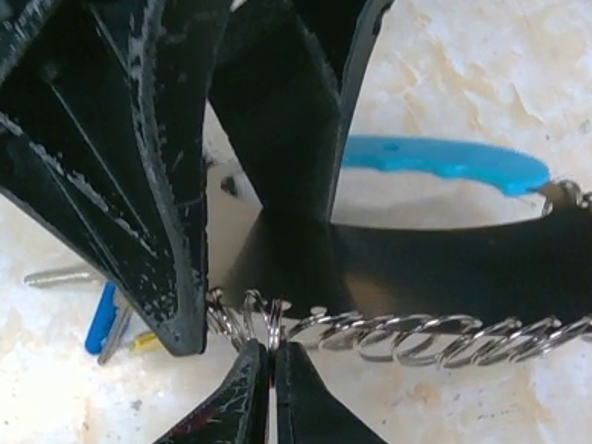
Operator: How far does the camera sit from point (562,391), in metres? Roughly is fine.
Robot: 0.27
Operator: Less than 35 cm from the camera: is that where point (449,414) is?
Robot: Yes
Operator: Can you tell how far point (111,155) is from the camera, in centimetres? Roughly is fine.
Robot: 13
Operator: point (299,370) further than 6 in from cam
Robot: No
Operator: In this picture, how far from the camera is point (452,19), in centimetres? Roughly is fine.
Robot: 32
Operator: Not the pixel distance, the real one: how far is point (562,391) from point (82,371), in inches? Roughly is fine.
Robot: 8
